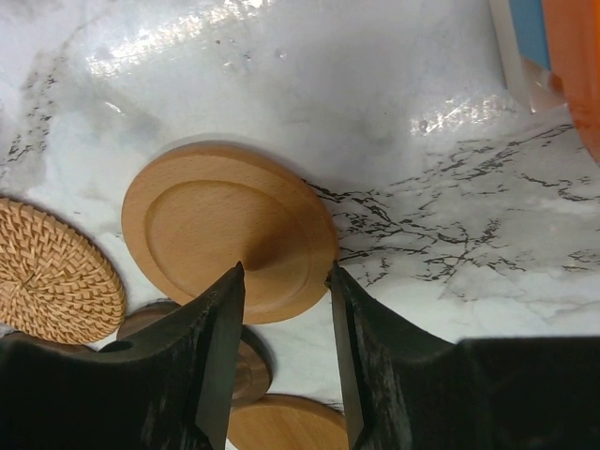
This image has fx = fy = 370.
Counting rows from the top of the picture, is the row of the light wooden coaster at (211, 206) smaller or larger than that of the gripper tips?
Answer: Smaller.
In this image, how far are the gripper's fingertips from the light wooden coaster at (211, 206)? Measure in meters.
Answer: Roughly 0.041 m.
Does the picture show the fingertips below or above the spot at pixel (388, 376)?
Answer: Above.
